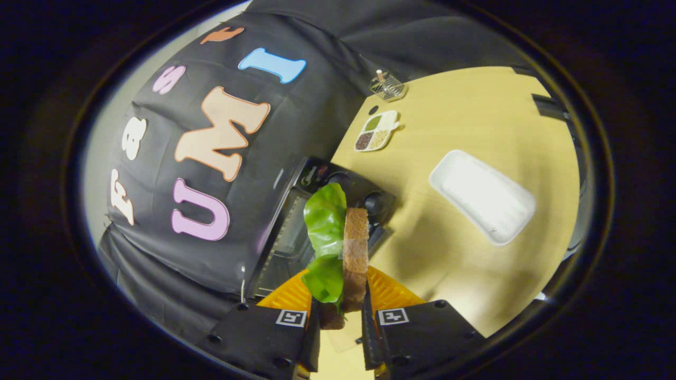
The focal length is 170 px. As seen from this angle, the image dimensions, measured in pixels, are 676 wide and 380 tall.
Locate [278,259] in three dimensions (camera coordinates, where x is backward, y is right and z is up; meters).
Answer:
(-0.412, -0.171, -0.191)

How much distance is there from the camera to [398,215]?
0.308 meters

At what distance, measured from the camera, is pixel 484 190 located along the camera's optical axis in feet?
0.547

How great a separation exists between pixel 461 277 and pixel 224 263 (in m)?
0.956

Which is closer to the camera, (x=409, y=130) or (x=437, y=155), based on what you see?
(x=437, y=155)

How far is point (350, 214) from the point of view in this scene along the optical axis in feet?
0.411

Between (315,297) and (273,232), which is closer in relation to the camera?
(315,297)

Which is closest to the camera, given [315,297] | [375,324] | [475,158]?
[375,324]

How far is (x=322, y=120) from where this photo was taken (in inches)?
25.42

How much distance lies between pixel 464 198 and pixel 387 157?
0.822 ft

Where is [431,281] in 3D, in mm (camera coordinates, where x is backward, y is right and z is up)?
(-187, 122, -132)

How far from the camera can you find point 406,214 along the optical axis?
0.957 feet

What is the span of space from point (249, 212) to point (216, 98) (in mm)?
581

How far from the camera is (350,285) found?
9.4 cm

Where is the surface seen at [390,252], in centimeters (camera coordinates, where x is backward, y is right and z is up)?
(-28.4, 8.4, -11.2)

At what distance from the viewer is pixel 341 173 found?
0.761 ft

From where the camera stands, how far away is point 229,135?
0.520m

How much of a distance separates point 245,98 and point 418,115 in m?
0.620

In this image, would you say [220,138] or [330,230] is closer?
[330,230]

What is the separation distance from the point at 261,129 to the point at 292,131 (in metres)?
0.128

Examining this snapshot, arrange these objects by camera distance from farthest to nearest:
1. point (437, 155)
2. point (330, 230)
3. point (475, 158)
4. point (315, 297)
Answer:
point (437, 155), point (475, 158), point (330, 230), point (315, 297)

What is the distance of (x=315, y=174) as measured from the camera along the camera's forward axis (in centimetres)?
22.1
